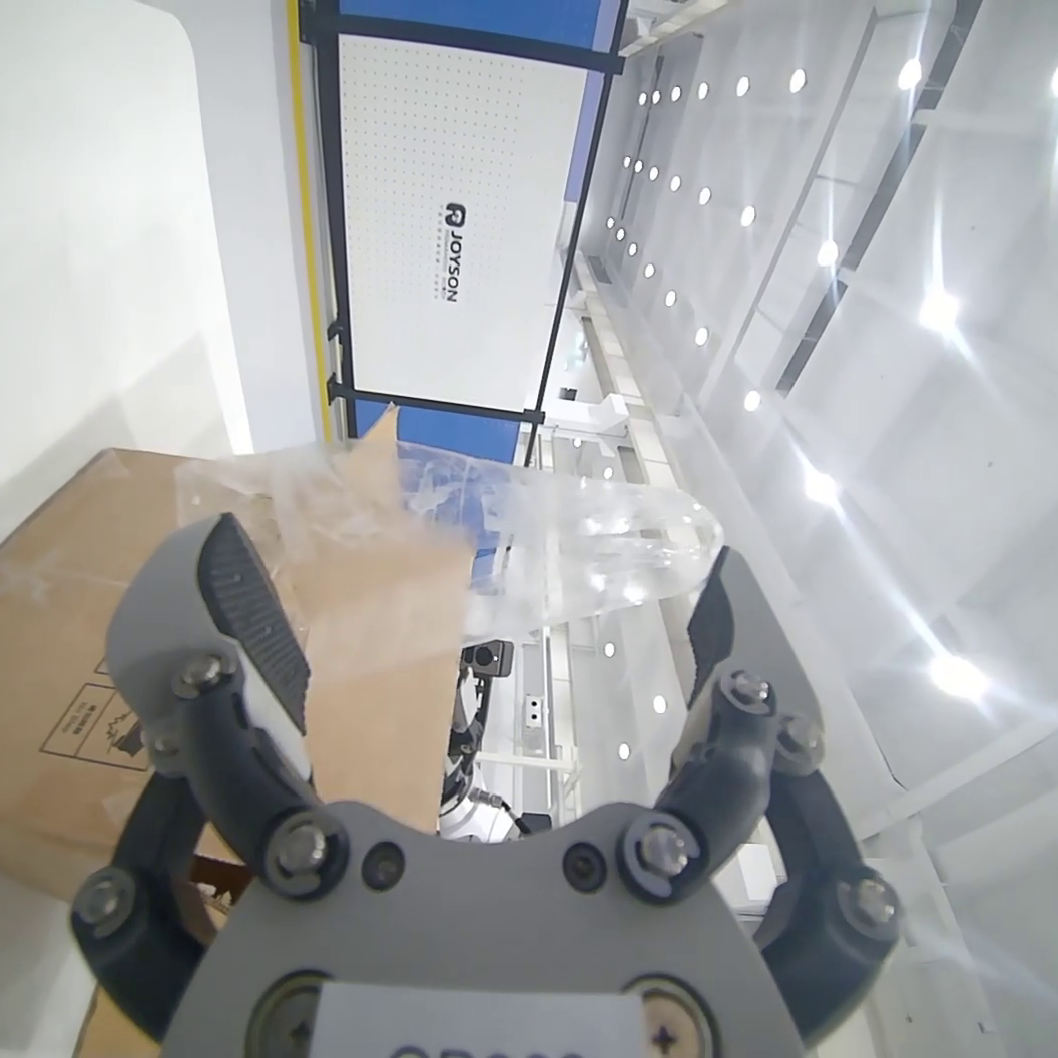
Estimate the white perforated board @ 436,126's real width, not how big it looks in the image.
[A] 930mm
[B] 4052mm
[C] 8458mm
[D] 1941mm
A
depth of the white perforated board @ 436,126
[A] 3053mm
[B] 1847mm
B
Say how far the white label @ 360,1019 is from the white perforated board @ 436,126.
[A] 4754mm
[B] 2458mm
B
